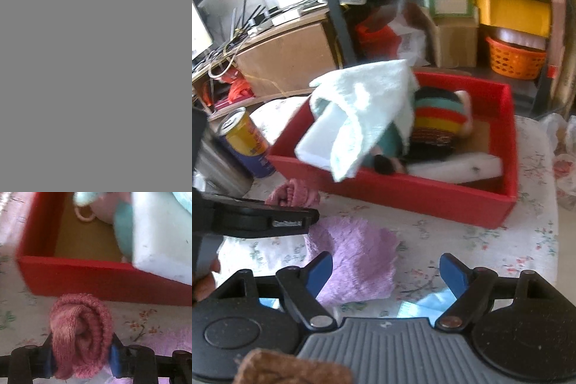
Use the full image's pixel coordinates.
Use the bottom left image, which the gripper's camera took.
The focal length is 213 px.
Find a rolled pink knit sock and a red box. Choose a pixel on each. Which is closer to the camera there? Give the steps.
Rolled pink knit sock: at (80, 338), depth: about 12.7 cm
Red box: at (113, 279), depth: about 16.6 cm
Compare the depths: 12.7 < 16.6
Closer: rolled pink knit sock
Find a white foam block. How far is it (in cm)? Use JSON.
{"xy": [164, 239], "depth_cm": 12.7}
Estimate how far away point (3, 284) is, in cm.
21.2
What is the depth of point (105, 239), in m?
0.24
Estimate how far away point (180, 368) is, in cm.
7.6
